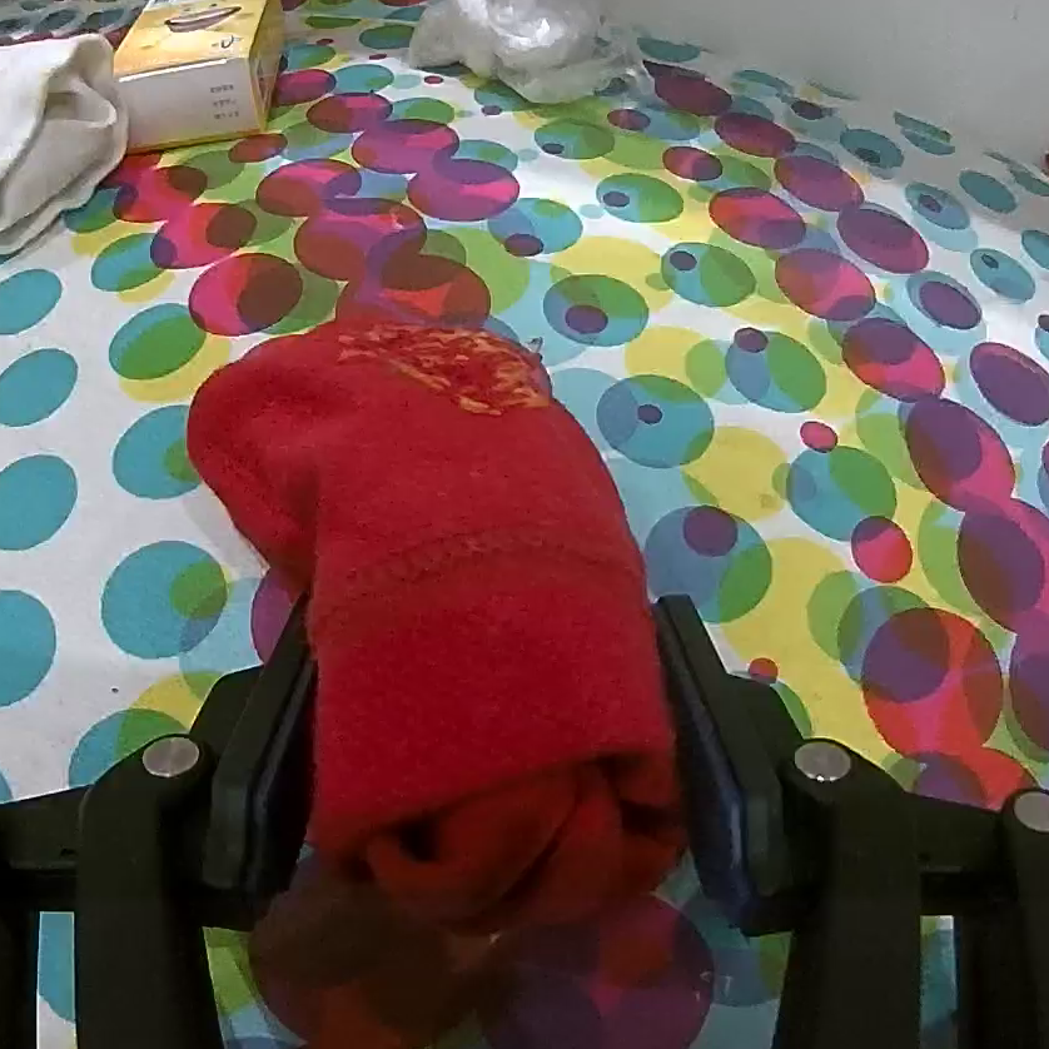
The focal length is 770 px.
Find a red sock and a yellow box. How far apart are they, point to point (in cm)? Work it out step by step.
Red sock: at (412, 473), depth ~ 9.5 cm
Yellow box: at (203, 49), depth ~ 20.9 cm
Gap in the image plane ~ 14.6 cm
Depth gap = 20.9 - 9.5 = 11.4 cm
Total distance = sqrt(gap in the image plane**2 + depth gap**2) = sqrt(14.6**2 + 11.4**2) = 18.5 cm
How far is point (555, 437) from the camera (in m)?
0.10
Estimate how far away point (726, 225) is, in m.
0.20
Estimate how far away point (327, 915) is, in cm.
9.7
